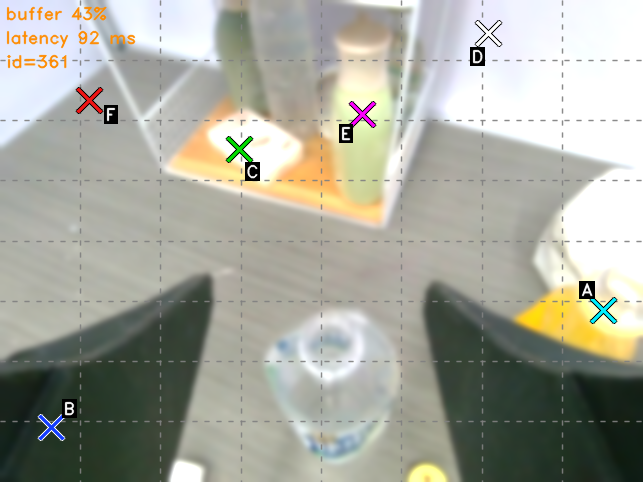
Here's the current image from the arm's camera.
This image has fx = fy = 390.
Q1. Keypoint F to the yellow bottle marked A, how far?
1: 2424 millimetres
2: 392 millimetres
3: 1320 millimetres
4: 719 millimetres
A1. 4

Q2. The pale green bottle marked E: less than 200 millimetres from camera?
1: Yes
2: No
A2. 2

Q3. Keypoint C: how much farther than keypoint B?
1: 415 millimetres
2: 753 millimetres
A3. 1

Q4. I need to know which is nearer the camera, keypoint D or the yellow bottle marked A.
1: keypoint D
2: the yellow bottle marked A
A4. 2

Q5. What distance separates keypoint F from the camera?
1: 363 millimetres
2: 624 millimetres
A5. 2

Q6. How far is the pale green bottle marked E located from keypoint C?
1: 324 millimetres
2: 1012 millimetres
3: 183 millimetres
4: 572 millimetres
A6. 3

